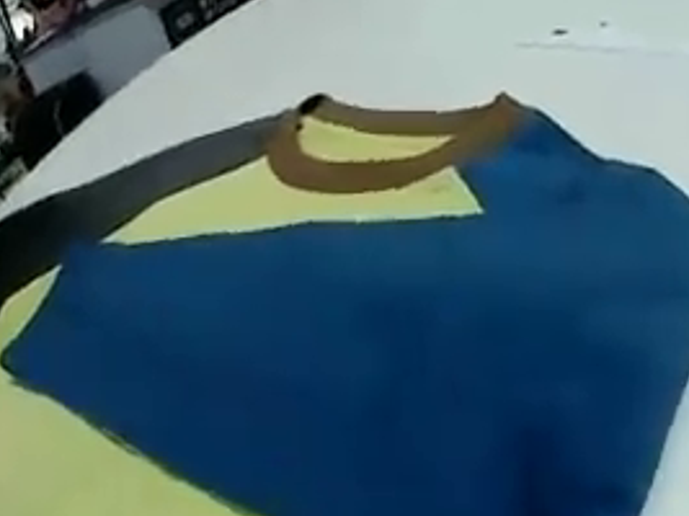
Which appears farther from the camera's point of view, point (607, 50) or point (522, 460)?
point (607, 50)

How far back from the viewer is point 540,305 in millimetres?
158

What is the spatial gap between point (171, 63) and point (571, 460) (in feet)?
1.976

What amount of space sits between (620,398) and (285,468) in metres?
0.097

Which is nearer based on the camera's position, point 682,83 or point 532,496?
point 532,496

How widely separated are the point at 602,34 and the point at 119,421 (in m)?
0.357

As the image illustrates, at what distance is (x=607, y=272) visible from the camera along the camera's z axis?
159 millimetres

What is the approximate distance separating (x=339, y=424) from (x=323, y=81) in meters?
0.278

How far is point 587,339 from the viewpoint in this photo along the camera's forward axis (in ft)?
0.470

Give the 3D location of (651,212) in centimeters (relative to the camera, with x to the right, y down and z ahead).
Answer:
(10.9, -1.9, 17.4)

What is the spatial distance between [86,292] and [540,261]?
21.1cm

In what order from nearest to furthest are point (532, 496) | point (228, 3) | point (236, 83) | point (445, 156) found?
point (532, 496) → point (445, 156) → point (236, 83) → point (228, 3)

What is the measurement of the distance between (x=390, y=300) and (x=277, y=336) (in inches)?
1.61

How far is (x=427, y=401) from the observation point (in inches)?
5.81

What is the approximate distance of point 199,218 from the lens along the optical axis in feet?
0.904

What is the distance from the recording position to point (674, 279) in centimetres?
14.9

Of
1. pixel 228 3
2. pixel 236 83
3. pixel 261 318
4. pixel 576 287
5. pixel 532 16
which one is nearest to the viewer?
pixel 576 287

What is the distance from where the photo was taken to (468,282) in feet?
0.574

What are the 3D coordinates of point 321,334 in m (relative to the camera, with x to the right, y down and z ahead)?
(-0.008, 0.024, 0.179)

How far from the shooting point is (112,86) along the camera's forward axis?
210.2 centimetres

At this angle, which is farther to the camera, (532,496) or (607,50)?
(607,50)

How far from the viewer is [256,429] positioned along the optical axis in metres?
0.161

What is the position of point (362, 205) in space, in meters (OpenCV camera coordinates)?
(0.007, -0.022, 0.232)
